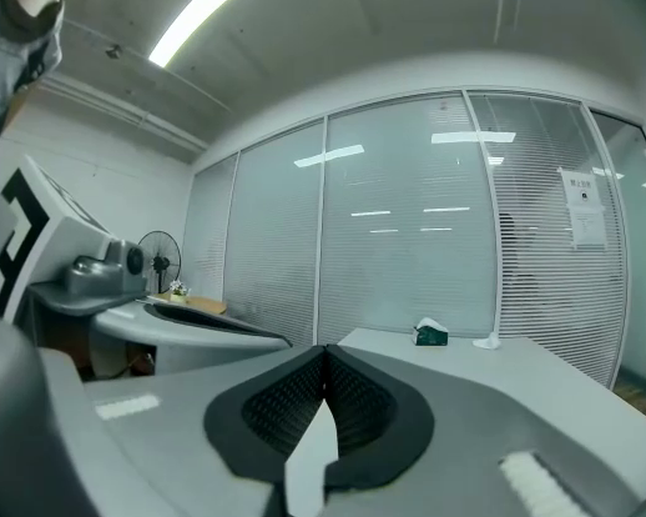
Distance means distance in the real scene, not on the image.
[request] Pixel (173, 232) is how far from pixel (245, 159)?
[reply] 1.47 m
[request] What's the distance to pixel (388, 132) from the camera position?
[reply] 1.11 m
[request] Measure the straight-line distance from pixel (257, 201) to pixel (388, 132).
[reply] 1.21 m
